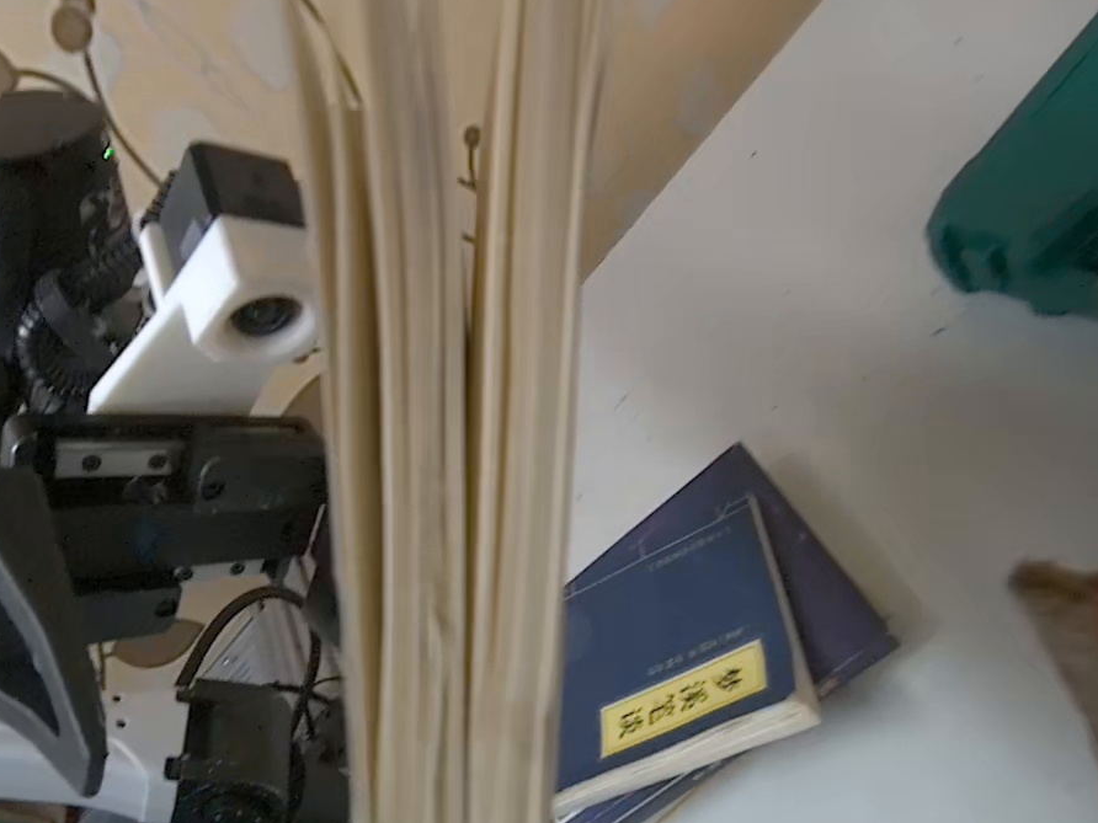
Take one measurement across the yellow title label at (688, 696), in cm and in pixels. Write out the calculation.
Physical size ≈ 9.0 cm
Edges: (601, 735), (765, 663)
Size in the image = sqrt((765 - 601)^2 + (735 - 663)^2) = 179 px
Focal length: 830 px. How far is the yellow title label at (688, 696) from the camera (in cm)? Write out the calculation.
Depth = focal length * physical size / size in the image = 830 * 9.0 / 179 = 41.7 cm
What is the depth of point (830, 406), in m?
0.48
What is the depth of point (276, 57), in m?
0.64
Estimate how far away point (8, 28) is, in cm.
57.4
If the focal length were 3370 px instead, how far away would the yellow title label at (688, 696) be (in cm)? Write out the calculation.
Depth = focal length * physical size / size in the image = 3370 * 9.0 / 179 = 169.4 cm
